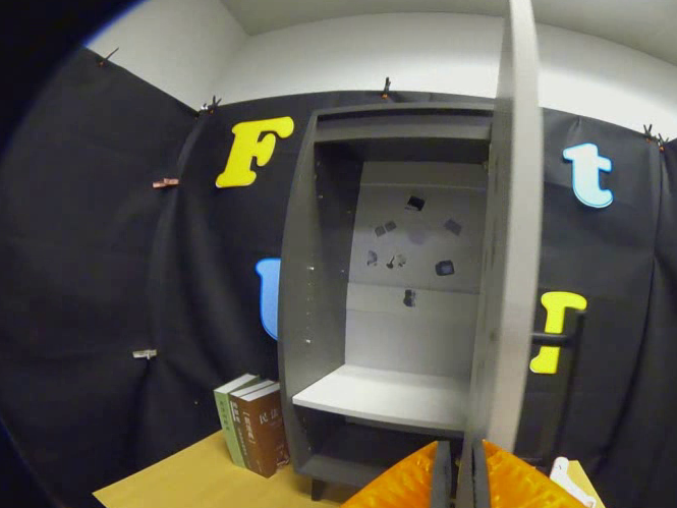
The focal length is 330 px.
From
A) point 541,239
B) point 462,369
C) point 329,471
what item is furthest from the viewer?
point 541,239

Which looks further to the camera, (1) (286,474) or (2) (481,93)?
(2) (481,93)

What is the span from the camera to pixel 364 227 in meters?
0.813

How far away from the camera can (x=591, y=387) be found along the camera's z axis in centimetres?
78.5

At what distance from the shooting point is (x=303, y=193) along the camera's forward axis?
1.949 ft

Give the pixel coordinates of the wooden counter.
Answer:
[200, 506]

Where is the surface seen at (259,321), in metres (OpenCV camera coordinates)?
(-0.258, 0.224, 1.013)

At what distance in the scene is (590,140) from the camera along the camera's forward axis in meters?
0.864

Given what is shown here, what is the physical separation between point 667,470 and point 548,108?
59.72 inches

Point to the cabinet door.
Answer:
(511, 226)

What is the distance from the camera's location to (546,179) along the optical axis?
897mm

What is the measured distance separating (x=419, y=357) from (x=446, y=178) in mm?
494

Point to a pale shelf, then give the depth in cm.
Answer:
(381,395), 57.3 cm

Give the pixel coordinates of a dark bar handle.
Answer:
[575,337]

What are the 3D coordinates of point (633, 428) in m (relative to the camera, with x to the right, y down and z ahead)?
(0.951, 0.678, 0.641)

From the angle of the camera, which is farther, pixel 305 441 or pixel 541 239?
pixel 541 239

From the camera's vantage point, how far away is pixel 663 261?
2.381ft

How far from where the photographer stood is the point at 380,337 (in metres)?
0.762

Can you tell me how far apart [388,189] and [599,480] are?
144.8 centimetres

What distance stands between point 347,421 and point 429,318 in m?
0.363

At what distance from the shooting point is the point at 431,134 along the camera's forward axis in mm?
537

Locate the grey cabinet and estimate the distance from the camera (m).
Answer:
(301, 267), 0.605 m
